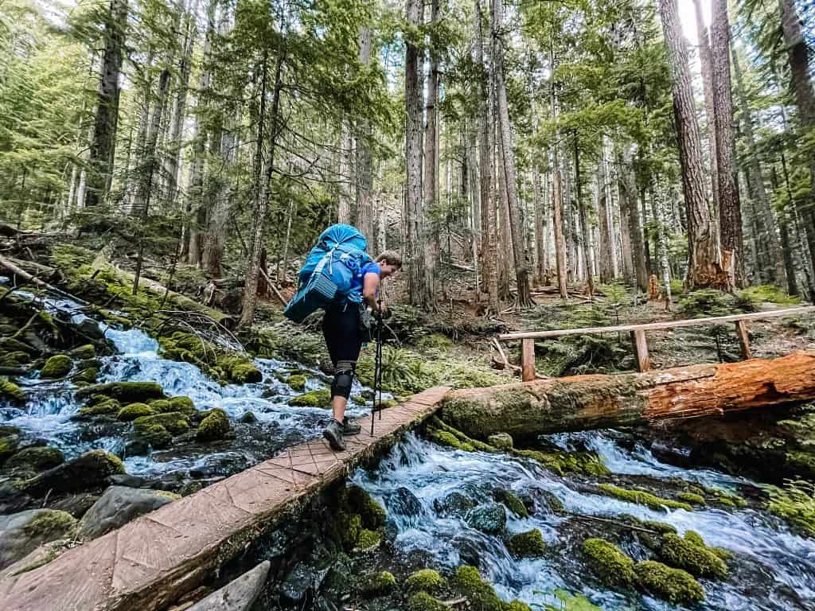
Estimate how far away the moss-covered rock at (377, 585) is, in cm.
259.0
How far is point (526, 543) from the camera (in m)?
3.25
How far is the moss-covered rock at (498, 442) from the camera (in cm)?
534.6
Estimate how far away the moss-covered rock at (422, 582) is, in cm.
264.5
